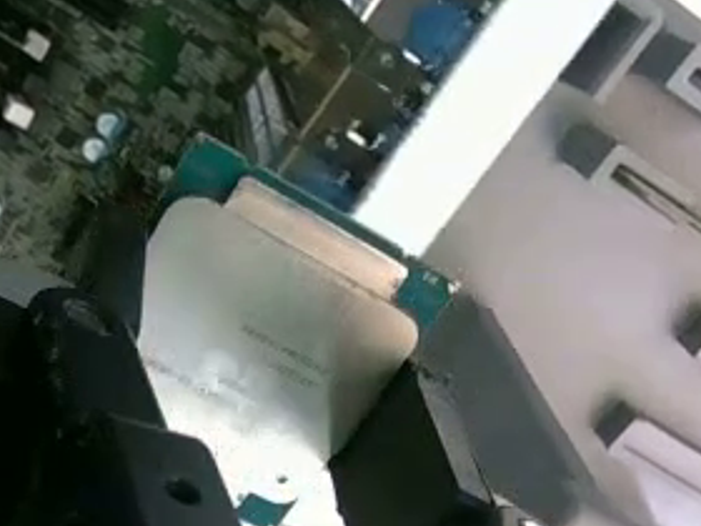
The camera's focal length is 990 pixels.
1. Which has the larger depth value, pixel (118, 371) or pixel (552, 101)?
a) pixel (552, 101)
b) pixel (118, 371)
a)
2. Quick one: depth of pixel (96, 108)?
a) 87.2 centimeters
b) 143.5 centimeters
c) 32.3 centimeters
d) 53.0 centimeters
c)
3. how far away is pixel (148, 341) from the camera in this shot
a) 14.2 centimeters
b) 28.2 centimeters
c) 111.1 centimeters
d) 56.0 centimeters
a)
